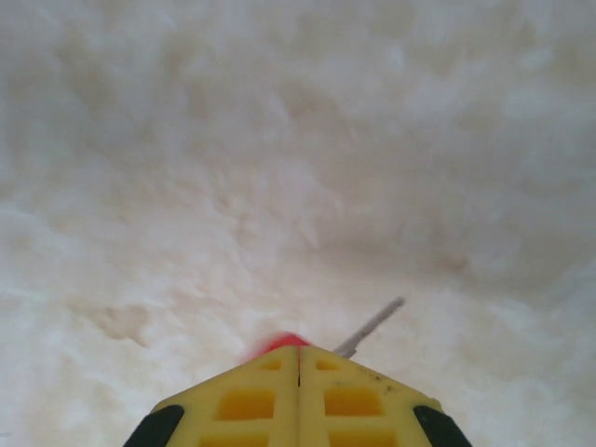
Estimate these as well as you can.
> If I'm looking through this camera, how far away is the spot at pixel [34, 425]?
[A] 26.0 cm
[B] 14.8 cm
A
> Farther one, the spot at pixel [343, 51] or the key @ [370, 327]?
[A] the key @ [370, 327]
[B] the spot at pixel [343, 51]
B
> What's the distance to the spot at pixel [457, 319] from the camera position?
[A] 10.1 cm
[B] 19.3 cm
B
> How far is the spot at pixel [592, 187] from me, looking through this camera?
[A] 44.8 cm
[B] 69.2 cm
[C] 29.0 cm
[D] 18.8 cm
D
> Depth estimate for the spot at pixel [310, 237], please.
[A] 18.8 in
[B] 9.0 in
B
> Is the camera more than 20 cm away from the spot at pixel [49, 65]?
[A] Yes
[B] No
A
